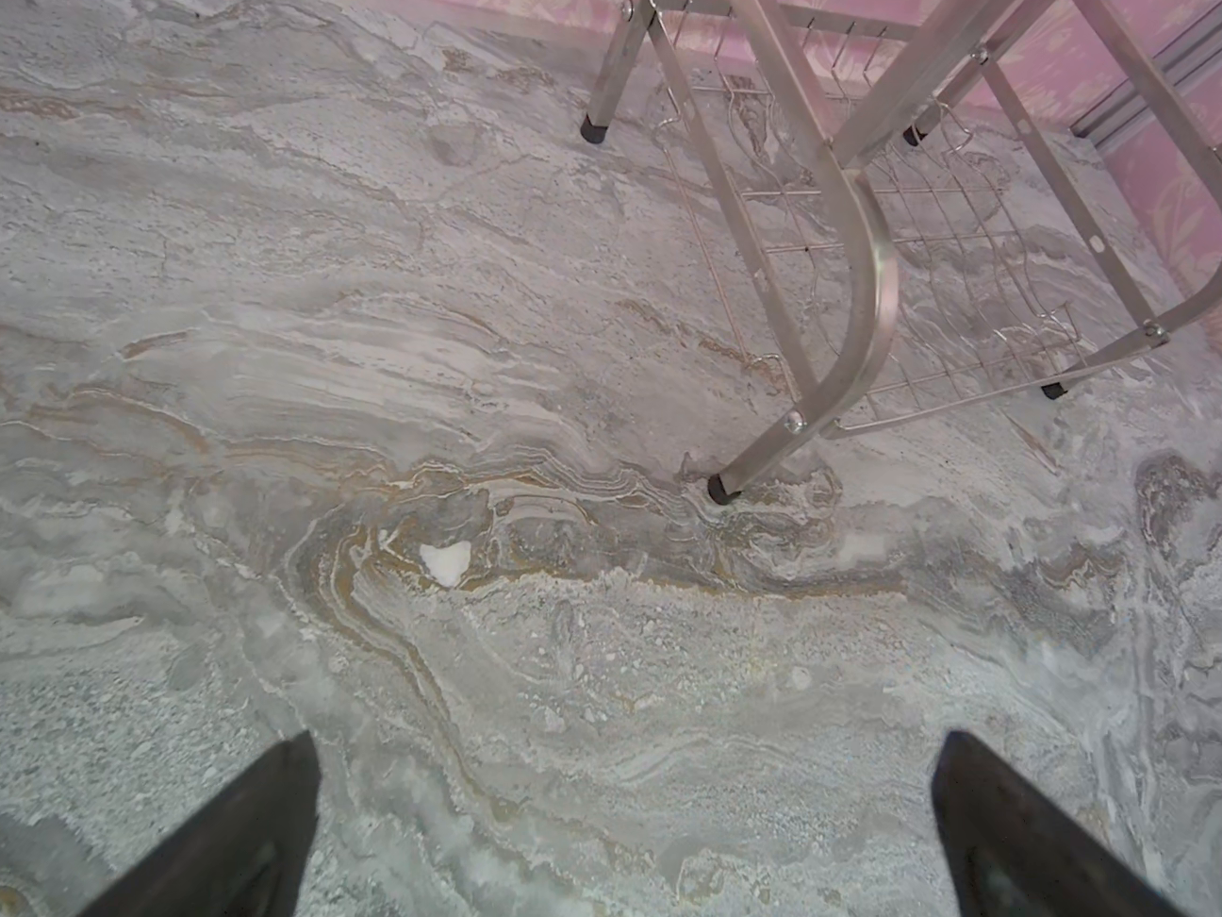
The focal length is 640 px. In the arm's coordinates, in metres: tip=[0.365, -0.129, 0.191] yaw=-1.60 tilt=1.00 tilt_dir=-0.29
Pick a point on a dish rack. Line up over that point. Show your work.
Dish rack: at (881, 237)
Where the gripper would land: (445, 769)
Error right in the picture ~ 0.111 m
Error up in the picture ~ 0.154 m
Picture right, in the arm's axes = (cos(yaw), sin(yaw)) = (cos(-1.60), sin(-1.60)) = (-0.029, -1.000)
Picture up, in the arm's axes = (-sin(yaw), cos(yaw)) = (1.000, -0.029)
Move = error right * picture right + error up * picture up = 0.111 * (-0.029, -1.000) + 0.154 * (1.000, -0.029) = (0.151, -0.115) m
Goal = tip + move = (0.365, -0.129) + (0.151, -0.115) = (0.516, -0.244) m
Distance to move = sqrt(0.151**2 + (-0.115)**2) = 0.190 m
Already lined up (within 0.02 m)? 0.190 >= 0.02, so no
